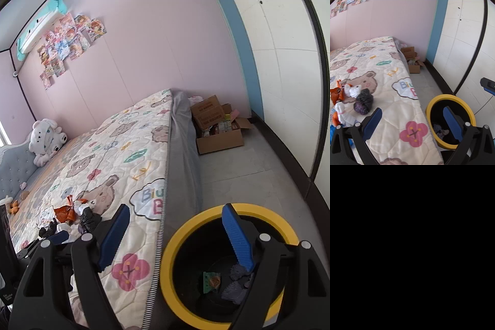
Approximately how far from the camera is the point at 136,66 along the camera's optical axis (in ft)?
4.463

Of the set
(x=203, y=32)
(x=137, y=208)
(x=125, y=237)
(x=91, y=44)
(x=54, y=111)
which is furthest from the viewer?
(x=54, y=111)

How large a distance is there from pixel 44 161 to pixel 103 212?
6.486 ft

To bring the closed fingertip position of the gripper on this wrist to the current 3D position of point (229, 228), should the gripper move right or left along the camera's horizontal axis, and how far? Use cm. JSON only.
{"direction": "right", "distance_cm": 3.4}

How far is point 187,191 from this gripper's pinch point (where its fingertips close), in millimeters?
420

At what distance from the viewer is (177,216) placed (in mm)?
393

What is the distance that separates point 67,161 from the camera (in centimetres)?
120.5

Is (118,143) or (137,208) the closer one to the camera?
(137,208)

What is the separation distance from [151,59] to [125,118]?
2.172 ft

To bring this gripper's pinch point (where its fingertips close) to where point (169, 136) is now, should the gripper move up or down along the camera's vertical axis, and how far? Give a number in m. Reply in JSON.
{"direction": "up", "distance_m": 0.157}

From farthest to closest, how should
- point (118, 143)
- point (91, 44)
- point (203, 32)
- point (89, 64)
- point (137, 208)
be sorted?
point (89, 64) > point (91, 44) > point (203, 32) > point (118, 143) > point (137, 208)

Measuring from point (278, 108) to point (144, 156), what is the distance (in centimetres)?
90.1

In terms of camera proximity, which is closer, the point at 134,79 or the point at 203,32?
the point at 203,32

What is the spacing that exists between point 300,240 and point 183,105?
47.91 inches

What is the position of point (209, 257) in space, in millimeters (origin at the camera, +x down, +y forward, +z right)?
(285, 406, 132)

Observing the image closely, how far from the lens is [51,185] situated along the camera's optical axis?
0.850 metres

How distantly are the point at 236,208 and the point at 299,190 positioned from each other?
790 mm

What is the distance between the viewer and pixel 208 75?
131.6 cm

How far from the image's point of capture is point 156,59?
1.289 meters

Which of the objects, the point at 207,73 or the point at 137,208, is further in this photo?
the point at 207,73

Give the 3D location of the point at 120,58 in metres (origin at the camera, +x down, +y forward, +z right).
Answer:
(-1.111, 1.313, -0.490)

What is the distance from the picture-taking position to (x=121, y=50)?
1.251 metres

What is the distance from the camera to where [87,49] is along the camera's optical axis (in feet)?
4.061

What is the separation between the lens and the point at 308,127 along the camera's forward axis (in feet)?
1.620

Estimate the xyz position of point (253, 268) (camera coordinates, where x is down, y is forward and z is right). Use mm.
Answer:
(54, 57, 44)

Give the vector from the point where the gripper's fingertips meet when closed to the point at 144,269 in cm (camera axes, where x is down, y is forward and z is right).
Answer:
(16.1, 11.8, -5.2)

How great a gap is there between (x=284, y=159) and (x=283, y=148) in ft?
0.273
